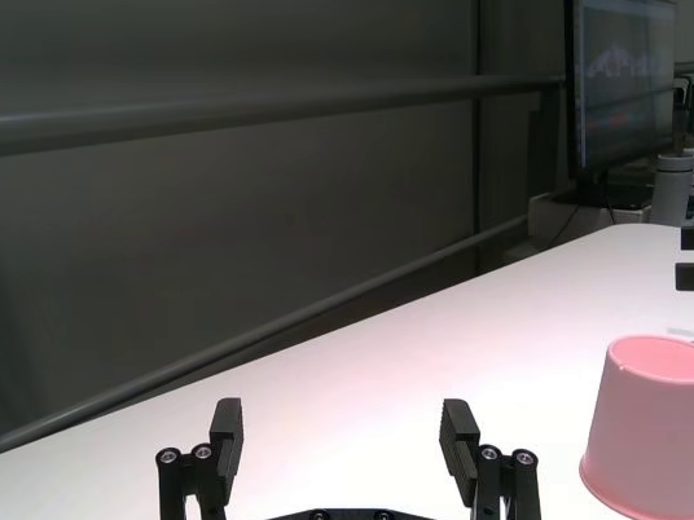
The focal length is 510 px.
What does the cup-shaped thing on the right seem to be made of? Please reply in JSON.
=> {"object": "cup-shaped thing", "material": "plastic"}
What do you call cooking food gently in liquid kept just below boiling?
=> Simmering
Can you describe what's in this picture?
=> A black two-fingered gripper is open over a white table with a pink upside-down cup on the right, a monitor in the background and a dark grey panel with rails behind.
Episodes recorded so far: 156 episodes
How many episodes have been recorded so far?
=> 156 episodes
The spot at pixel (409, 144) is how far from the camera?
=> 128.9 cm
please estimate depth for the monitor seen at (619, 83)
=> 114.6 cm
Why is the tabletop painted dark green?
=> The tabletop isn't dark green; it's white, with a pinkish tint in places.
